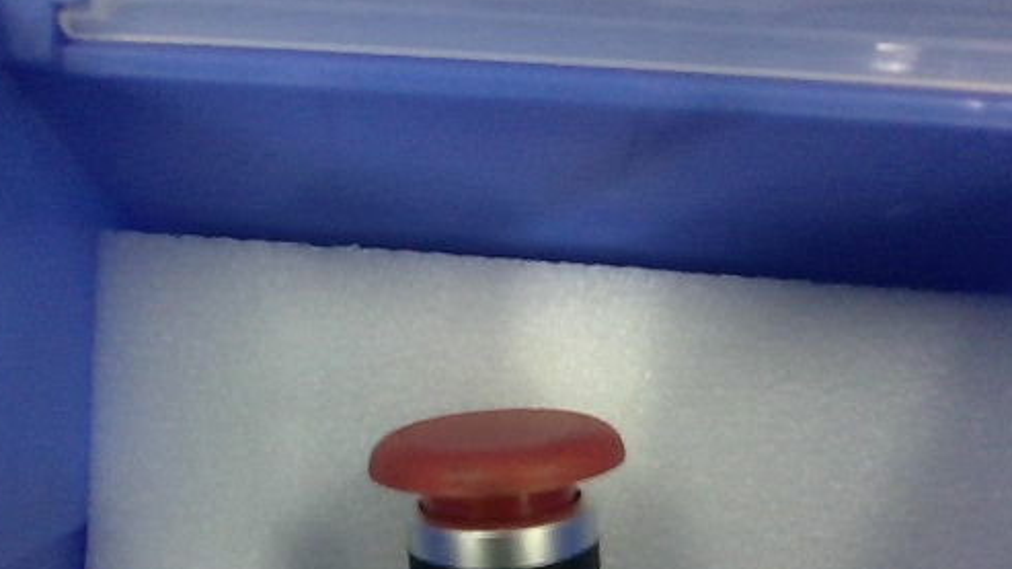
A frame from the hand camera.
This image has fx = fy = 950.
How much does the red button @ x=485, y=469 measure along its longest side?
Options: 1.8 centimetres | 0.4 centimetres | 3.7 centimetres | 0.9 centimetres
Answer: 3.7 centimetres
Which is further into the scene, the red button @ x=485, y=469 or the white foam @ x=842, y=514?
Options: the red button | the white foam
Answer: the white foam
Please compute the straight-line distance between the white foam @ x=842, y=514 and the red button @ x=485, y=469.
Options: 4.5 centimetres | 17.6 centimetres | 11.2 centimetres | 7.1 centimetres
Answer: 7.1 centimetres
